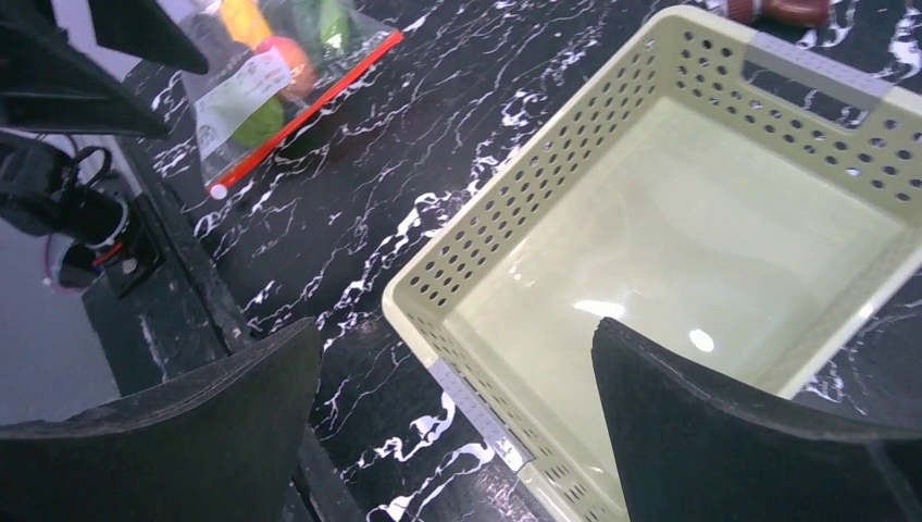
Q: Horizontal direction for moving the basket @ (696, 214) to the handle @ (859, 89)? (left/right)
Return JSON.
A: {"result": "right"}
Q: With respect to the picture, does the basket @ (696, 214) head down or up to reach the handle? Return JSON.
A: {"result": "up"}
